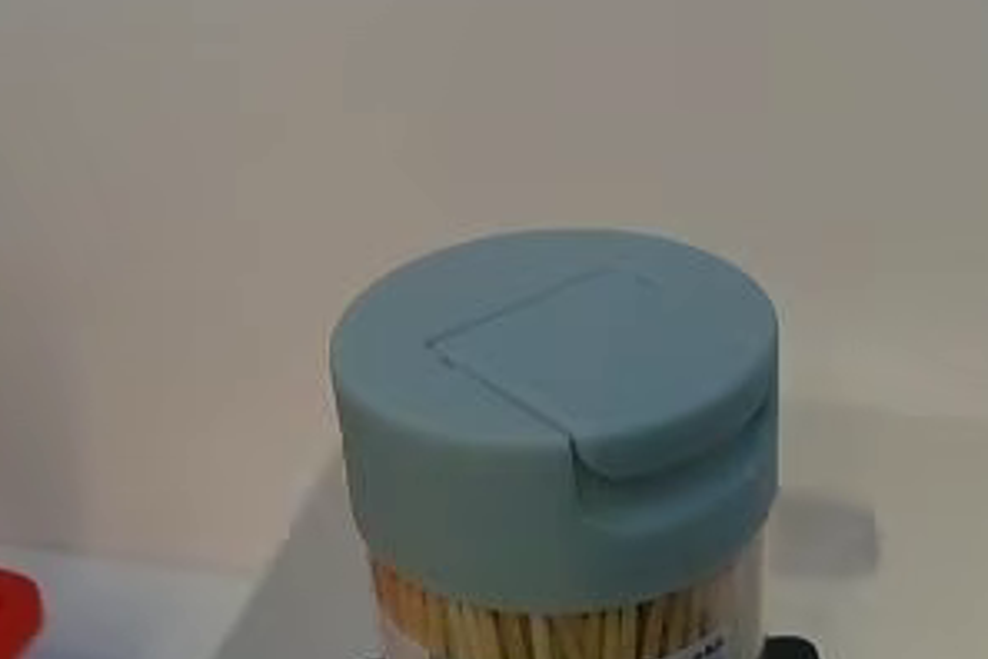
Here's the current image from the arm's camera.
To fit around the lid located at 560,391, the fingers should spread 4.2 cm.
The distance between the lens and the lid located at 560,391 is 12.1 cm.
